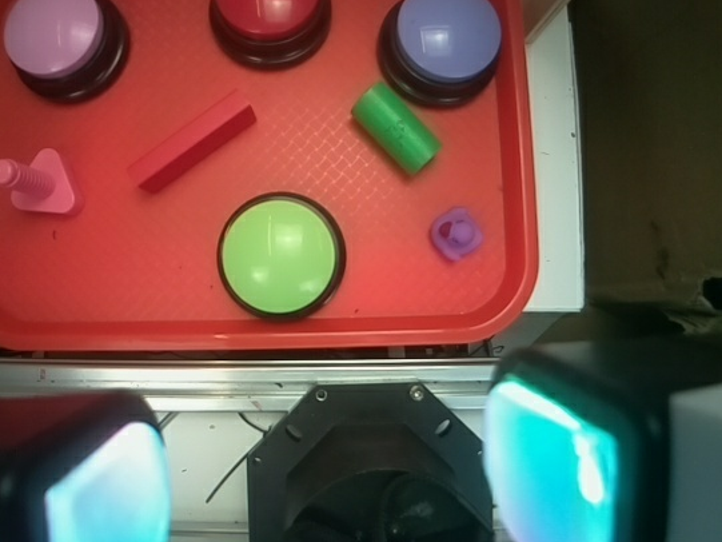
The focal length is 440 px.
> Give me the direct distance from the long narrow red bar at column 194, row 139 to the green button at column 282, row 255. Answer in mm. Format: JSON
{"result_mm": 95}
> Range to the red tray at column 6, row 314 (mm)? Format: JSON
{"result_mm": 279}
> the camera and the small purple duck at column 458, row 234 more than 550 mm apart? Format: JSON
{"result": false}
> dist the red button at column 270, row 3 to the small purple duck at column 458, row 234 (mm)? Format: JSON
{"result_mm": 194}
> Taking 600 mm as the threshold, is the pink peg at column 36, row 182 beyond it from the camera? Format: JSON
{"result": false}
